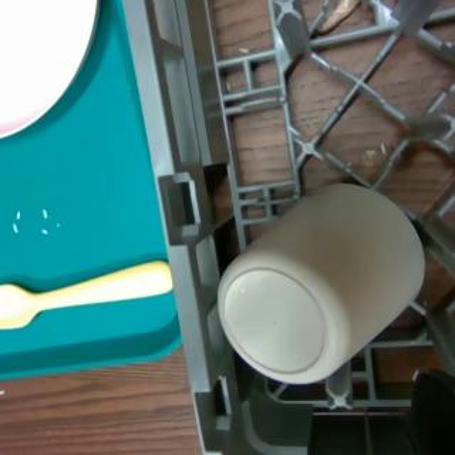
### In an unaltered print of this photo, which half, left or right, should you tell a friend to check for the white cup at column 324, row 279?
right

### Which border of the image, right or left, is nearer to the white cup?
right

